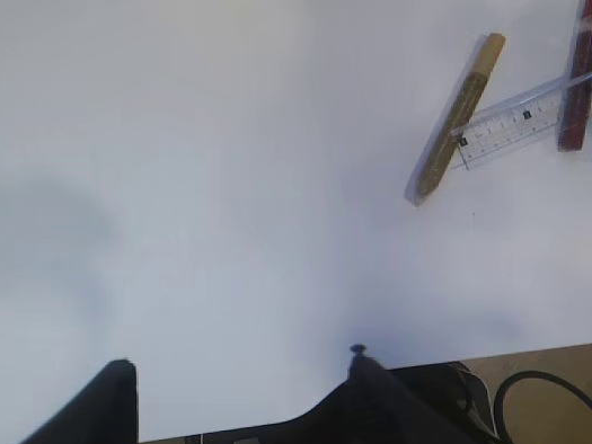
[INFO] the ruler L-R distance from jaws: Right by 20.2 cm
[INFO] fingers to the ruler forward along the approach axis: 29.9 cm
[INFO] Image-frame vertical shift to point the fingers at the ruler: Up
